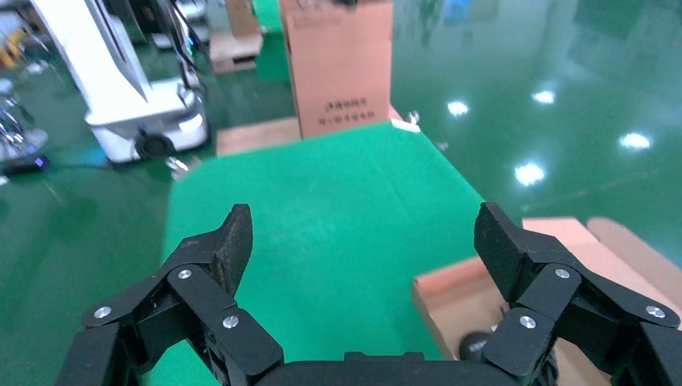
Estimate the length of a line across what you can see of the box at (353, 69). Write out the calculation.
Actual size ~ 39.1 cm
Edges: (289, 69), (390, 69)
Size in pixels = 390 - 289 = 101 px
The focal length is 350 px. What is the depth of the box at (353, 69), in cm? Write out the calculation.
Distance from the camera = focal length * actual size / size in pixels = 350 * 39.1 / 101 = 135.5 cm
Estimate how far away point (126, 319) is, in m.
0.087
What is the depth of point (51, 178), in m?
1.896
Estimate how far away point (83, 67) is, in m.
1.659
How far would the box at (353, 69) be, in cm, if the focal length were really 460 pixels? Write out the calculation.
Distance from the camera = focal length * actual size / size in pixels = 460 * 39.1 / 101 = 178.1 cm
